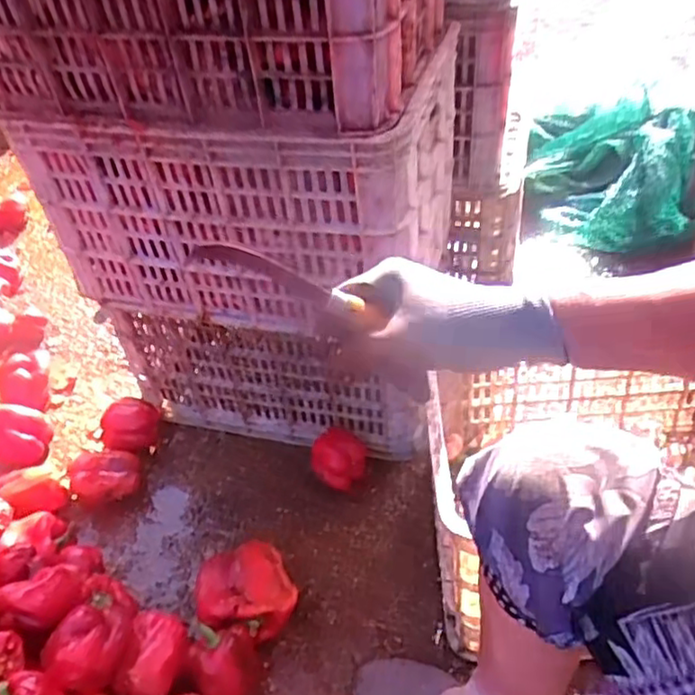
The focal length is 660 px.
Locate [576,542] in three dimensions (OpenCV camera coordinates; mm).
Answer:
(147, 125, 426)

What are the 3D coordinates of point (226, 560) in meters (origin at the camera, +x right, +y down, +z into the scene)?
(-0.167, 0.293, 0.908)

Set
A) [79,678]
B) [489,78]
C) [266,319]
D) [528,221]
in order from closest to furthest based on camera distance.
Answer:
[79,678], [266,319], [489,78], [528,221]

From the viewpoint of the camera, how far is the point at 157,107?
0.70 m

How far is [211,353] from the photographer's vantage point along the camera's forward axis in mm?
1046

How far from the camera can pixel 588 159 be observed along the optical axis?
5.166 feet

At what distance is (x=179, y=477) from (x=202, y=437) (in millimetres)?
89

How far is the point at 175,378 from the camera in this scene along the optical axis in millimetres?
1117

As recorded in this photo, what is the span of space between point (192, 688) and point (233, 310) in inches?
18.63

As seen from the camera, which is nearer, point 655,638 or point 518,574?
point 655,638

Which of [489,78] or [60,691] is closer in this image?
[60,691]

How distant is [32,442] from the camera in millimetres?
1122

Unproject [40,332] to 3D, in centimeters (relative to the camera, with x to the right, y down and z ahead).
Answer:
(-65.3, -3.2, 139.7)

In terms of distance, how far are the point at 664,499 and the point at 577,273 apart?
1075mm

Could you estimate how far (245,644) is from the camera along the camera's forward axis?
0.80 m

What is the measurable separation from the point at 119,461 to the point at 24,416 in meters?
0.20

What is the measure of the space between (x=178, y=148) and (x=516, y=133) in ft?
2.60

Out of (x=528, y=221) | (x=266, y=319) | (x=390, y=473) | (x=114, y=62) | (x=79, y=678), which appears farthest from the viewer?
(x=528, y=221)

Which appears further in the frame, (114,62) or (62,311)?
(62,311)

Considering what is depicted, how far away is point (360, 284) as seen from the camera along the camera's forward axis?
1.383ft

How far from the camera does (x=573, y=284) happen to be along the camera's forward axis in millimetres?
1478

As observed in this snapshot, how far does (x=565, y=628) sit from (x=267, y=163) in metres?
0.52

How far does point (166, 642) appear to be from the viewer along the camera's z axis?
0.80 meters
